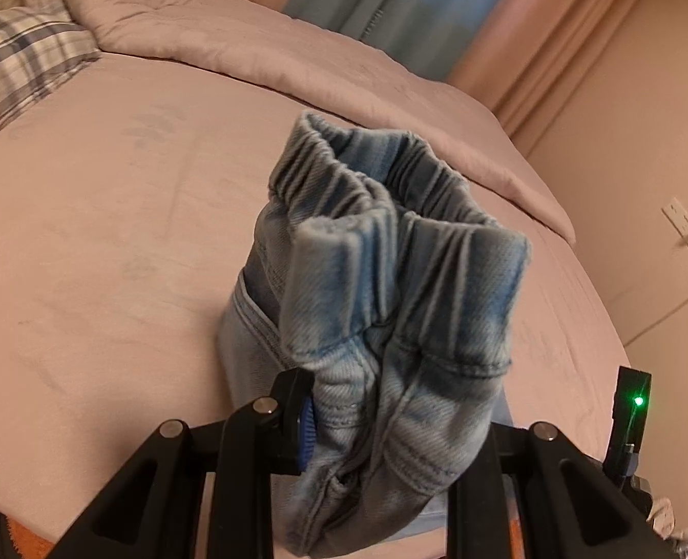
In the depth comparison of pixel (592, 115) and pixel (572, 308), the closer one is pixel (572, 308).
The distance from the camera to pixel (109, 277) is 207 millimetres.
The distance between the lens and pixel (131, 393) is 168 millimetres.
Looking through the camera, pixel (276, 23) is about 771 millimetres away.
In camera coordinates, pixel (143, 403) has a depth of 169 millimetres.
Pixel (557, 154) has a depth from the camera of 1334 millimetres.
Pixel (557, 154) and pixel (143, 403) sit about 1892 millimetres from each other.
